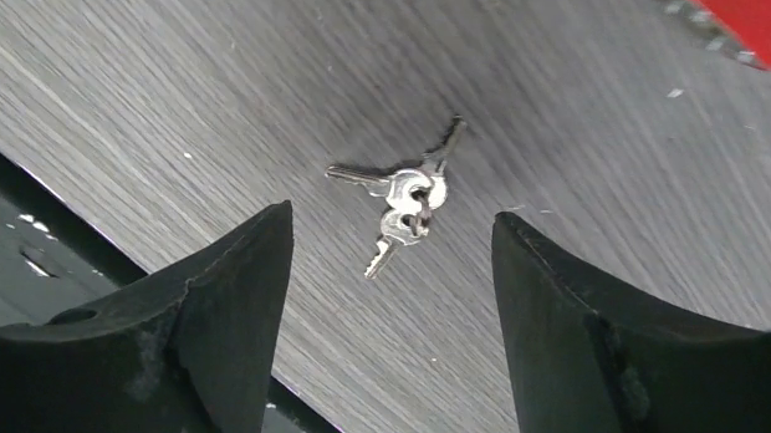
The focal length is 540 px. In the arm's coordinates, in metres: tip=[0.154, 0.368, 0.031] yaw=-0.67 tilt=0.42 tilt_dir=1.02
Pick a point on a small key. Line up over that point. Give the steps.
Small key: pixel (396, 223)
Going straight down, the gripper lands at: (390, 187)
Offset right in the image: about 0.002 m
Offset up in the image: about -0.014 m
Image right, in the arm's axes = (cos(yaw), sin(yaw)) = (cos(-0.67), sin(-0.67)) = (0.784, -0.621)
Image up, in the arm's axes = (-sin(yaw), cos(yaw)) = (0.621, 0.784)
Move = offset right * image right + offset up * image up = 0.002 * (0.784, -0.621) + (-0.014) * (0.621, 0.784) = (-0.007, -0.012) m
Target = tip + move = (0.154, 0.368) + (-0.007, -0.012) = (0.147, 0.356) m
Distance to move = sqrt((-0.007)^2 + (-0.012)^2) = 0.014 m
Already lined up (within 0.02 m)? 0.014 < 0.02, so yes
